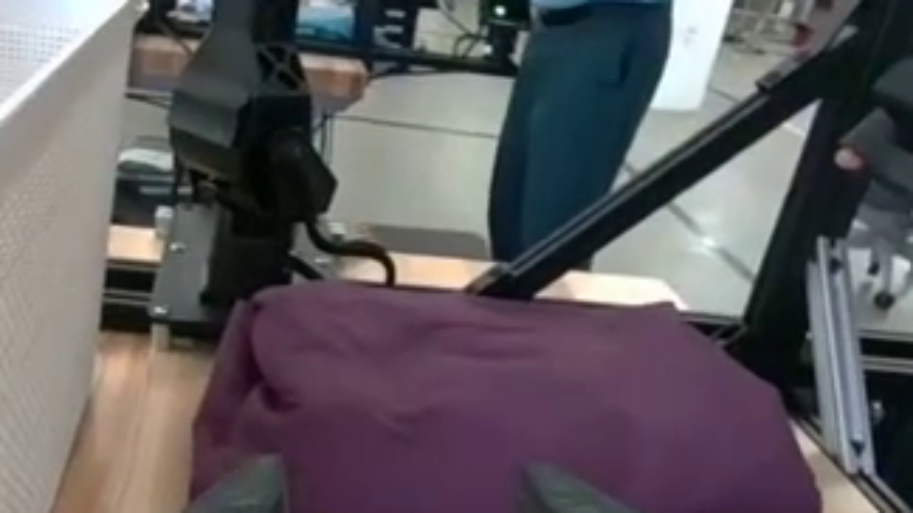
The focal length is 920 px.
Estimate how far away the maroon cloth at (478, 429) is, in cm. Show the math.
Real size ≈ 30.4 cm
Endpoints: (202, 411), (798, 450)
Size in the image = sqrt((798 - 202)^2 + (450 - 411)^2) = 597 px
Distance = focal length * real size / size in the image = 920 * 30.4 / 597 = 46.8 cm
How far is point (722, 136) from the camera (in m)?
0.572
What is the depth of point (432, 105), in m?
3.966
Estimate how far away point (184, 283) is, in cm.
62.0
